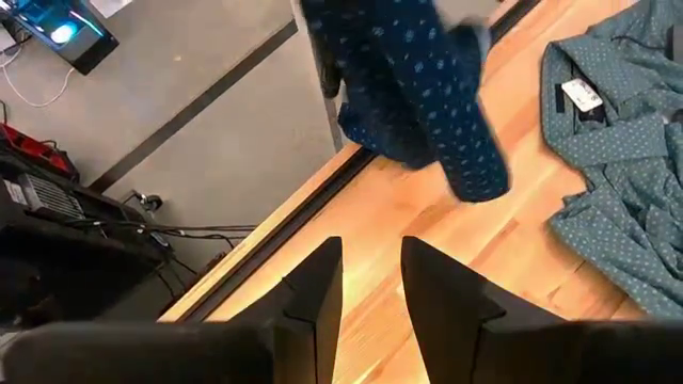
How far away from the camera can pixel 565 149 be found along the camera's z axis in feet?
1.480

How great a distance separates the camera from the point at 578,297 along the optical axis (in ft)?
1.327

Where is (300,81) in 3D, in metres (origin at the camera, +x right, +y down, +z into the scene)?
(-0.193, -0.502, 1.522)

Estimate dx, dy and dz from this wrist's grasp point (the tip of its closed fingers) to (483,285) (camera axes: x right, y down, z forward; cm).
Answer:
(1.9, 0.0, -3.8)

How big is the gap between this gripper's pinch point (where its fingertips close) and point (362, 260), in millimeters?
340

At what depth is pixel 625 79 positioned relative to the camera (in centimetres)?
47.5

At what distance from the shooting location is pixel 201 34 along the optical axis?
5.414 ft

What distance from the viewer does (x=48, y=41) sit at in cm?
147.7

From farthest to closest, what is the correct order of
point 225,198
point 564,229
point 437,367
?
point 225,198 → point 564,229 → point 437,367

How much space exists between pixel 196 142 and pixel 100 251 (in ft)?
2.190

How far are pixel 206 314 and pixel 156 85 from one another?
1487 mm

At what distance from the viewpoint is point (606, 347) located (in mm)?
35

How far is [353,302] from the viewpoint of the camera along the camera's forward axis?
1.401ft

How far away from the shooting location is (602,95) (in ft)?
1.558

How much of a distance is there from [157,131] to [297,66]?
2.214ft

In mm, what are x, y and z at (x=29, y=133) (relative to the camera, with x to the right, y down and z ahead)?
(-1427, -279, 1548)

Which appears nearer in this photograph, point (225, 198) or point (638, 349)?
point (638, 349)

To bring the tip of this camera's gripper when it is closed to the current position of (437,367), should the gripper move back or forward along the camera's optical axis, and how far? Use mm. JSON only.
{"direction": "back", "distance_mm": 31}

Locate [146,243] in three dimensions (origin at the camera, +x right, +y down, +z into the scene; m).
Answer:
(-0.618, 0.152, 1.074)

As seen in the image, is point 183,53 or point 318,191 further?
point 183,53

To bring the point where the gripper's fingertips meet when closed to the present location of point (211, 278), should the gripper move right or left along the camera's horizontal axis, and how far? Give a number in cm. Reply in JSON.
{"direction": "left", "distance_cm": 17.8}

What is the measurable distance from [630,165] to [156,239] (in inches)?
47.96

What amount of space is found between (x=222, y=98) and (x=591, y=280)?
1.488m

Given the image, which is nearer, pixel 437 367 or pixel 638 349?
pixel 638 349

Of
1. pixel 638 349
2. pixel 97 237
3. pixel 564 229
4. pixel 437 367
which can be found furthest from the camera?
pixel 97 237

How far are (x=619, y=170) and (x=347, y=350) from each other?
1.337 feet

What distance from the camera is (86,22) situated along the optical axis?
60.92 inches
